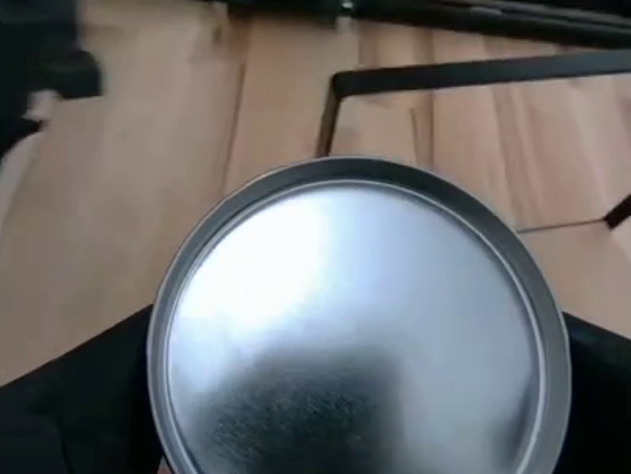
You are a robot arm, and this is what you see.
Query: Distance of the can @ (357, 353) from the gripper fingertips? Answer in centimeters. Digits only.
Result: 2.2
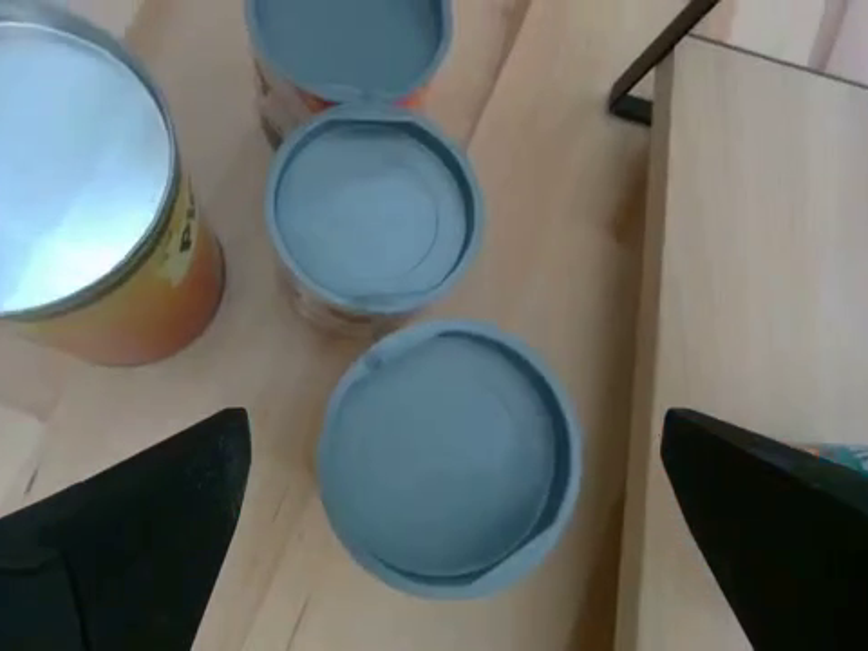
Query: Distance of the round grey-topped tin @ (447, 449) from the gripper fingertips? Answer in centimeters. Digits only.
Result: 3.8
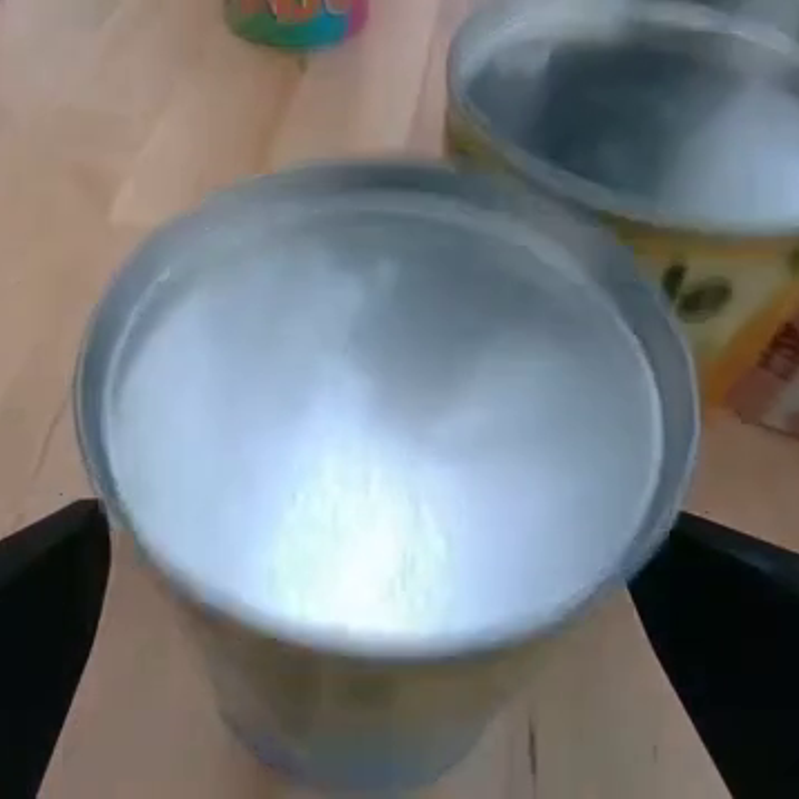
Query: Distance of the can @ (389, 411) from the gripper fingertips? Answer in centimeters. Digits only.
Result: 3.1
